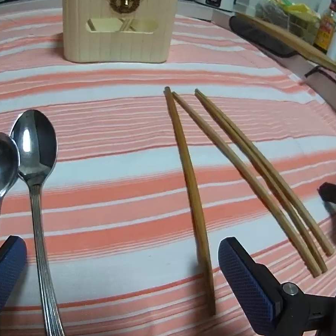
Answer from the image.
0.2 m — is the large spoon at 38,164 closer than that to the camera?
Yep.
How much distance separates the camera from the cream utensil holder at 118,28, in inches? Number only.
10.6
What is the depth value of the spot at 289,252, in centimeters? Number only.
15.4
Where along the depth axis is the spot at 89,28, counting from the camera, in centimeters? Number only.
25.8
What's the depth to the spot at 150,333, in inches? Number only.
4.0
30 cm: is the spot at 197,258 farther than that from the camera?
Nope.
